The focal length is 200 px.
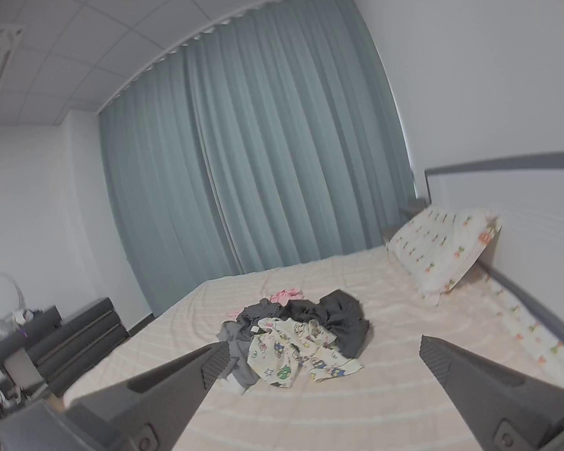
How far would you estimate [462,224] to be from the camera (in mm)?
559

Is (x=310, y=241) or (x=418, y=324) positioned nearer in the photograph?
(x=418, y=324)

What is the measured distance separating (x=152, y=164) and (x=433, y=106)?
240.7 centimetres

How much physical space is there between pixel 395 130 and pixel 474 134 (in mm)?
924

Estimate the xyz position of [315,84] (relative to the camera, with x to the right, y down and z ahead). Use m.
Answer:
(0.224, -1.128, 1.433)

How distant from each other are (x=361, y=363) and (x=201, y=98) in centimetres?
220.0

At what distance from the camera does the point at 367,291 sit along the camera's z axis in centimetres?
76.2

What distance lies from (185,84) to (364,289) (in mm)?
2302

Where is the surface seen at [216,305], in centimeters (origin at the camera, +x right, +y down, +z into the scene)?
(-40.6, 47.0, 117.0)

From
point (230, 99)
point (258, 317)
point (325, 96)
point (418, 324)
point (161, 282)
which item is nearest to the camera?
point (418, 324)

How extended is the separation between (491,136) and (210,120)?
195.7 centimetres

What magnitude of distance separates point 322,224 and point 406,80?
1.212 m

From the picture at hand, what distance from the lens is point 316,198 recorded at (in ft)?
5.322

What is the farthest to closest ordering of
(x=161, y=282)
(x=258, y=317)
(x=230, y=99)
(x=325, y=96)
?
(x=161, y=282), (x=230, y=99), (x=325, y=96), (x=258, y=317)

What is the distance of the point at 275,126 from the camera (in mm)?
1581

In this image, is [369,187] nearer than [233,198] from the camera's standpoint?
Yes

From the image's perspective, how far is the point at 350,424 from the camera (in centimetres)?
29.3

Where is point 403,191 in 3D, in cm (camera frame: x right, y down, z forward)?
(95.5, -29.1, 143.1)

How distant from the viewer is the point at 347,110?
1.421m

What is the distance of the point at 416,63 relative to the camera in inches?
30.41

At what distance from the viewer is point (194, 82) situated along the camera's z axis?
5.447 feet

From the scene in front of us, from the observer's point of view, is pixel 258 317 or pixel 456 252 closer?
pixel 456 252

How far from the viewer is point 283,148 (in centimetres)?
160.5
